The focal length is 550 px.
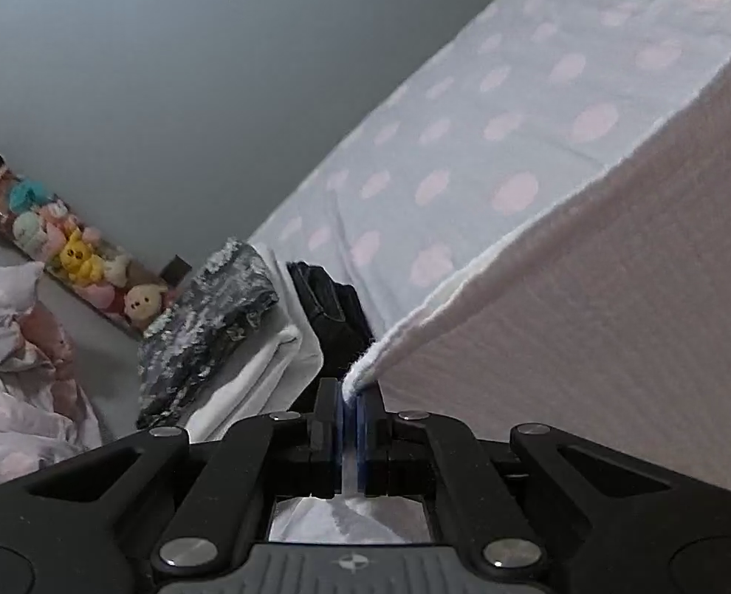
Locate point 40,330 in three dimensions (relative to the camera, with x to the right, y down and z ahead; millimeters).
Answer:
(-985, 114, 1477)

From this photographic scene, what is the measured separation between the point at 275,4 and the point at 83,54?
0.716 m

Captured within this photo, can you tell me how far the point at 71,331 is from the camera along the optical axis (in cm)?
183.6

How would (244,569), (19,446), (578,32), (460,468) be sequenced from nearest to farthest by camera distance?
(244,569)
(460,468)
(578,32)
(19,446)

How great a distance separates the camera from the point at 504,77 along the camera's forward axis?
0.877 meters

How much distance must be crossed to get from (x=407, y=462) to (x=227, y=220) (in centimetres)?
206.3

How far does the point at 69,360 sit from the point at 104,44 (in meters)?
1.104

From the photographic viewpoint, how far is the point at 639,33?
665mm

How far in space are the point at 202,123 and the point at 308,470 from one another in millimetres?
1967

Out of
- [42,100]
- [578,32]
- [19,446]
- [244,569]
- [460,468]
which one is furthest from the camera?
[42,100]

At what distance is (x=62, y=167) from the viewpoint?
6.014 ft

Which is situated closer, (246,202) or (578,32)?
(578,32)

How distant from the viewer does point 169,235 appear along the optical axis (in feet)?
6.756

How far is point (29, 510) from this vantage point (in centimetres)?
6.6

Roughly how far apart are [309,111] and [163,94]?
1.755 feet

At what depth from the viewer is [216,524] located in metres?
0.069

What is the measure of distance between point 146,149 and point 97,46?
1.419 feet

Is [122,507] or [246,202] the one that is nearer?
[122,507]

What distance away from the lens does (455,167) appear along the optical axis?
32.15 inches

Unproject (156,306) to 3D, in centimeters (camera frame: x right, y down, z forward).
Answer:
(-80.3, 4.4, 203.1)

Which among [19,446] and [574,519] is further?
[19,446]

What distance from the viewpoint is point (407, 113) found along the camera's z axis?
1082 millimetres

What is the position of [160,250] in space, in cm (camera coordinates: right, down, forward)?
(-81.3, -18.0, 208.8)
